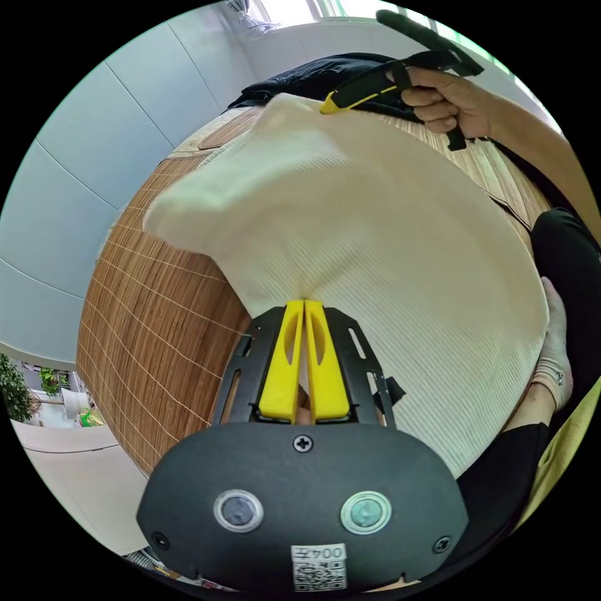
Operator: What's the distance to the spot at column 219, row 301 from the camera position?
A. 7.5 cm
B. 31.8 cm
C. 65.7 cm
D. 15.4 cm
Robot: B
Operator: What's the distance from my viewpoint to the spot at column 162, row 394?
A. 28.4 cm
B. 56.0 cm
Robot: A
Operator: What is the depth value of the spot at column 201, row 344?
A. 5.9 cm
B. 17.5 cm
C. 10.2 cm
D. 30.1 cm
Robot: D
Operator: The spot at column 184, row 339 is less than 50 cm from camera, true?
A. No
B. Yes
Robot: B
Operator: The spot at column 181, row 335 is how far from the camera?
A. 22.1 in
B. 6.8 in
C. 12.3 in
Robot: C
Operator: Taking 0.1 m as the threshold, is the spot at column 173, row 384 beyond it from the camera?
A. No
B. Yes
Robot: B
